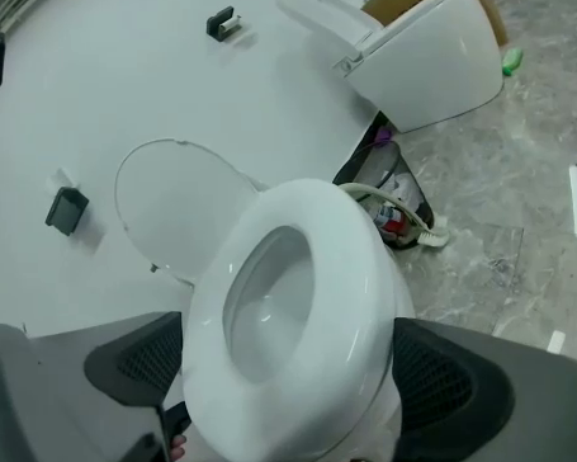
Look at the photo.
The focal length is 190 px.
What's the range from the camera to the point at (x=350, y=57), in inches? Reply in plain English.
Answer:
The point at (x=350, y=57) has a depth from the camera of 25.4 inches.
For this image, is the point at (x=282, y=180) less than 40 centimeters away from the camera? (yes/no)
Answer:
no
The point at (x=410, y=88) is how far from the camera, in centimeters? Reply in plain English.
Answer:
From the viewpoint of this photo, the point at (x=410, y=88) is 63.3 centimeters away.
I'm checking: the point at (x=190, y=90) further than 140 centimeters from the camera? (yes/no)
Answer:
no
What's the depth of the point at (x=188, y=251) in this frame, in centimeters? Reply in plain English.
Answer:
In camera coordinates, the point at (x=188, y=251) has a depth of 49.4 centimeters.
